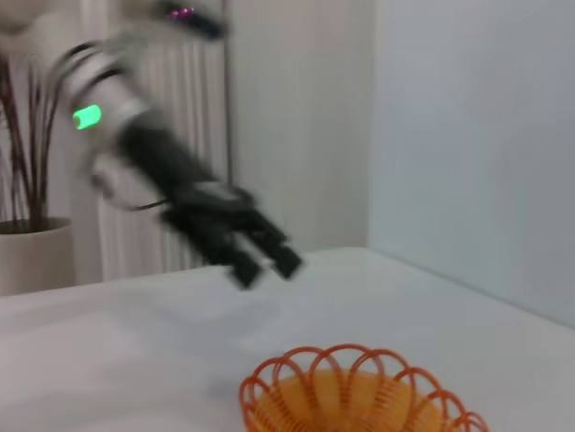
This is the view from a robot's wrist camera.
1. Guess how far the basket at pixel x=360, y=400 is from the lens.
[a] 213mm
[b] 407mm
b
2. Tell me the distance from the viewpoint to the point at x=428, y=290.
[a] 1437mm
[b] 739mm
b
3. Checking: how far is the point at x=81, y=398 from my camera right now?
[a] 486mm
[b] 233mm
a
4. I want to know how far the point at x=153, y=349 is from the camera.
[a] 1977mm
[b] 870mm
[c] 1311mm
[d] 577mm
d
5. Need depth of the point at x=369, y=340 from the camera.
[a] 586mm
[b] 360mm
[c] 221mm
a
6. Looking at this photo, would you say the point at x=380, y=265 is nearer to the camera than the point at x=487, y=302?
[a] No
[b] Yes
a
